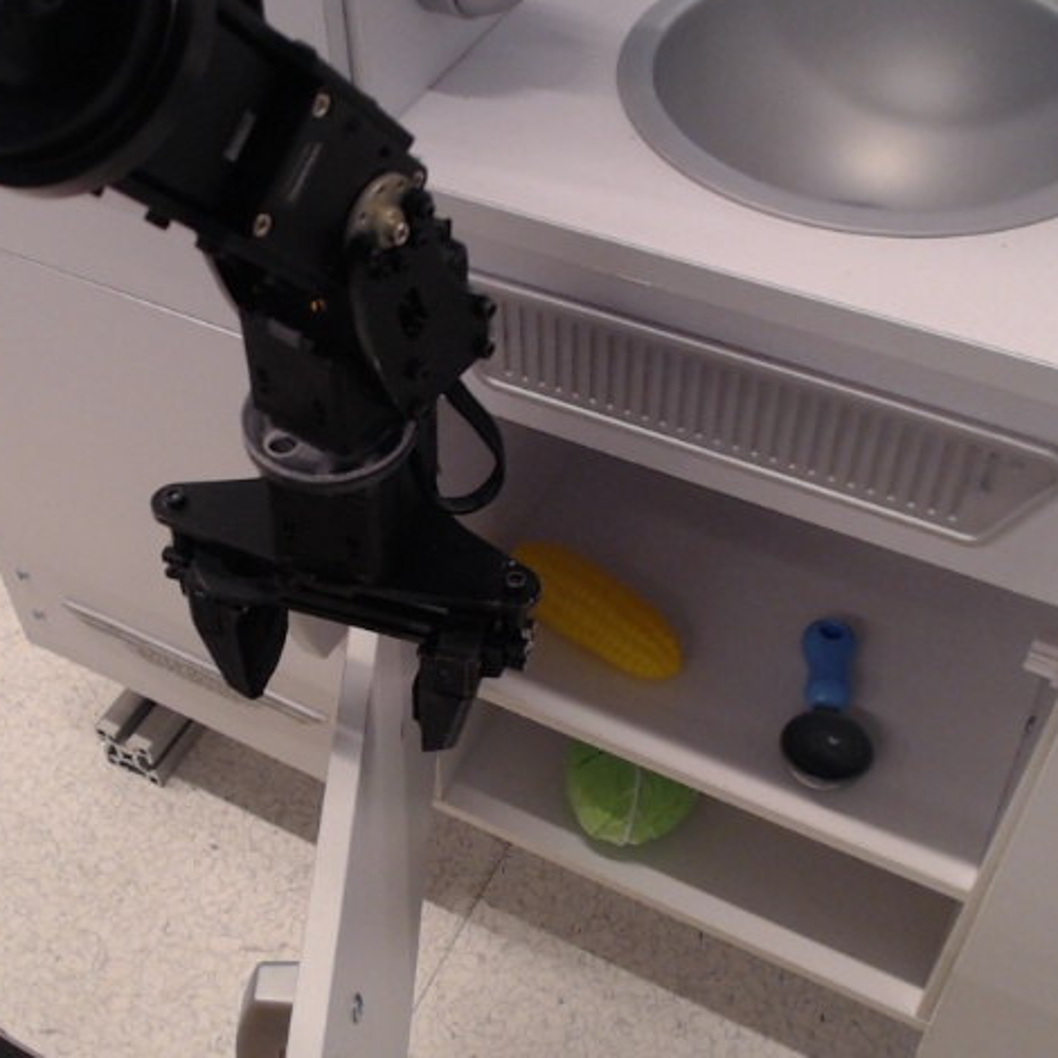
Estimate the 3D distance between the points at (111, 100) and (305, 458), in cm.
12.7
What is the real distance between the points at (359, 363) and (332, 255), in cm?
3.7
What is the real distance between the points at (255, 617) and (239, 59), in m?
0.19
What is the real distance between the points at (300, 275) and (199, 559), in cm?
13.2
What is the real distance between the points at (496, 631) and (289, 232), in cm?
14.3
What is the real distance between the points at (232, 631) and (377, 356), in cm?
12.0
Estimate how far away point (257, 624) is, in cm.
37.8
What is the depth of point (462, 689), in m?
0.35
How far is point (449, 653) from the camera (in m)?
0.34
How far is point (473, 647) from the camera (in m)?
0.34
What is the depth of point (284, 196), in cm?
23.0
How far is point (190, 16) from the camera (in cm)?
18.4
